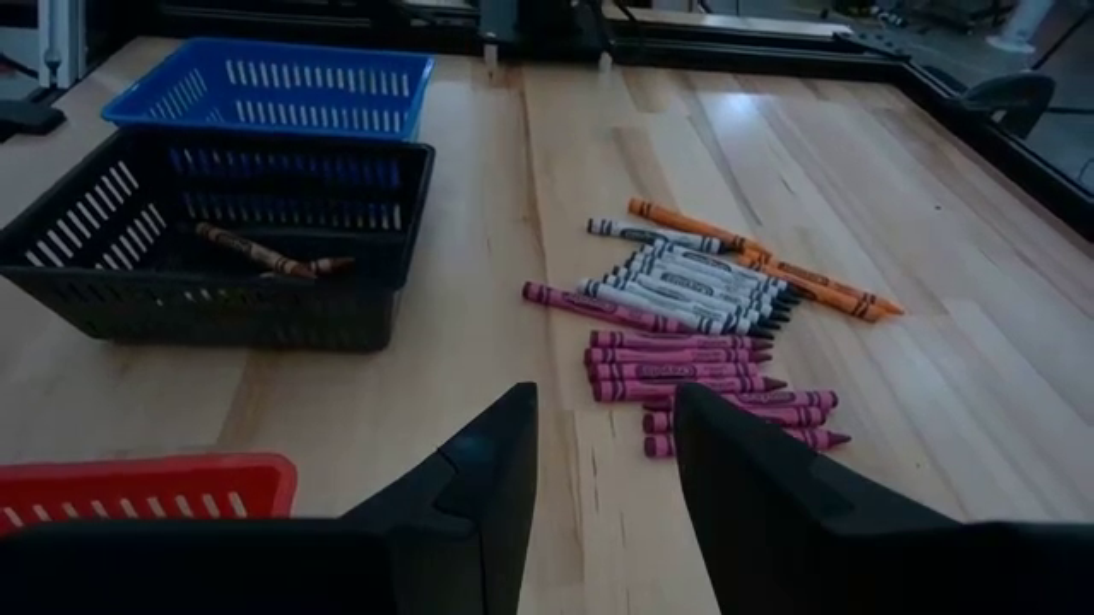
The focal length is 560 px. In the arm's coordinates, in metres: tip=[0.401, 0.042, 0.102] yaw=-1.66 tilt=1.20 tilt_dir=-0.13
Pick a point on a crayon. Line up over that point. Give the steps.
Crayon: pixel (544, 296)
Going straight down, the gripper lands at: (550, 612)
Error right in the image ≈ -0.005 m
Error up in the image ≈ 0.146 m
Image right, in the arm's axes = (cos(yaw), sin(yaw)) = (cos(-1.66), sin(-1.66)) = (-0.089, -0.996)
Image up, in the arm's axes = (-sin(yaw), cos(yaw)) = (0.996, -0.089)
Move = error right × image right + error up × image up = -0.005 × (-0.089, -0.996) + 0.146 × (0.996, -0.089) = (0.146, -0.008) m
Target = tip + move = (0.401, 0.042) + (0.146, -0.008) = (0.547, 0.034) m
Distance to move = √(0.146² + (-0.008)²) = 0.146 m
Already lined up (within 0.02 m)? 0.146 ≥ 0.02, so no
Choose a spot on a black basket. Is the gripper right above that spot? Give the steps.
Black basket: pixel (105, 253)
Going straight down, the gripper lands at: (550, 612)
Error right in the image ≈ -0.207 m
Error up in the image ≈ 0.134 m
Image right, in the arm's axes = (cos(yaw), sin(yaw)) = (cos(-1.66), sin(-1.66)) = (-0.089, -0.996)
Image up, in the arm's axes = (-sin(yaw), cos(yaw)) = (0.996, -0.089)
Move = error right × image right + error up × image up = -0.207 × (-0.089, -0.996) + 0.134 × (0.996, -0.089) = (0.152, 0.194) m
Target = tip + move = (0.401, 0.042) + (0.152, 0.194) = (0.553, 0.236) m
Distance to move = √(0.152² + 0.194²) = 0.246 m
Lined up (within 0.02 m)? 0.246 ≥ 0.02, so no
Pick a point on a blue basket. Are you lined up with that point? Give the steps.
Blue basket: pixel (229, 84)
Going straight down, the gripper lands at: (550, 612)
Error right in the image ≈ -0.216 m
Error up in the image ≈ 0.298 m
Image right, in the arm's axes = (cos(yaw), sin(yaw)) = (cos(-1.66), sin(-1.66)) = (-0.089, -0.996)
Image up, in the arm's axes = (-sin(yaw), cos(yaw)) = (0.996, -0.089)
Move = error right × image right + error up × image up = -0.216 × (-0.089, -0.996) + 0.298 × (0.996, -0.089) = (0.316, 0.189) m
Target = tip + move = (0.401, 0.042) + (0.316, 0.189) = (0.717, 0.231) m
Distance to move = √(0.316² + 0.189²) = 0.368 m
Lined up (within 0.02 m)? 0.368 ≥ 0.02, so no
